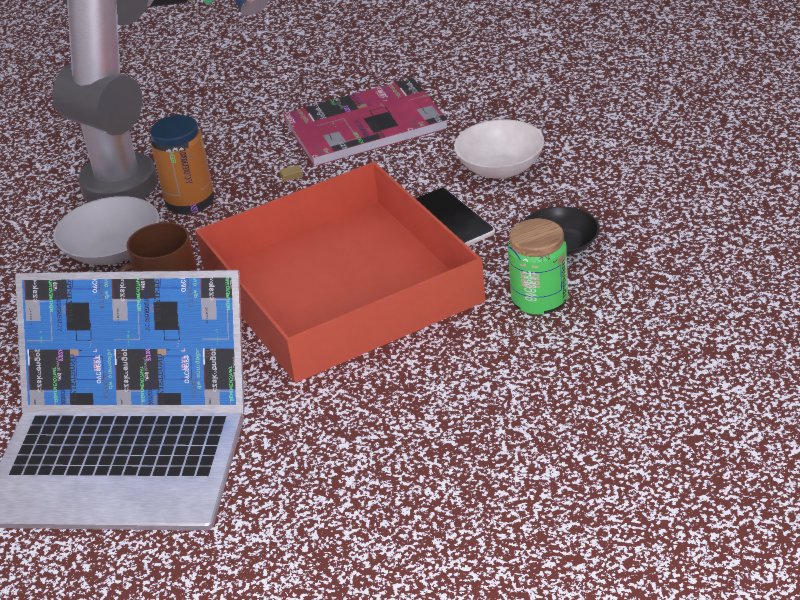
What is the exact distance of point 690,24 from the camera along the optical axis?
106.78 inches

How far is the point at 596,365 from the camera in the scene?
6.550 ft

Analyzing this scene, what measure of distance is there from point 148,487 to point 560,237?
0.64 metres

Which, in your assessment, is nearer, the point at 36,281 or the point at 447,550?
the point at 447,550

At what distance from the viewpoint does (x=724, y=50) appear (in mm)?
2626

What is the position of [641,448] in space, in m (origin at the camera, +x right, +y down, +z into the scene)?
(0.299, 0.184, 1.864)

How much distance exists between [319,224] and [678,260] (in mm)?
550

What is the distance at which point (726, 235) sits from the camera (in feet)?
7.21

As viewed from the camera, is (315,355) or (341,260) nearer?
(315,355)

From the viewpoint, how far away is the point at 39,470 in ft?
6.31

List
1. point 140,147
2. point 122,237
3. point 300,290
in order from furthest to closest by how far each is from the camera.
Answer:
point 140,147, point 122,237, point 300,290

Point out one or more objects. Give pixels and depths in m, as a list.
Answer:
- jar (182, 164): 2.320 m
- bowl (499, 147): 2.431 m

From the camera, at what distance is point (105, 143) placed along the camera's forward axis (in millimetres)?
2373

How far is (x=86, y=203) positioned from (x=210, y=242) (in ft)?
0.83

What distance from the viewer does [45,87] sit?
2768mm

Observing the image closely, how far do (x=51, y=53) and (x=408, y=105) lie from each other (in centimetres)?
76.7

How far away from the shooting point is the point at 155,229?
85.38 inches

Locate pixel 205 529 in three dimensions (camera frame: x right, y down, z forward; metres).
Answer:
(-0.236, 0.278, 1.823)
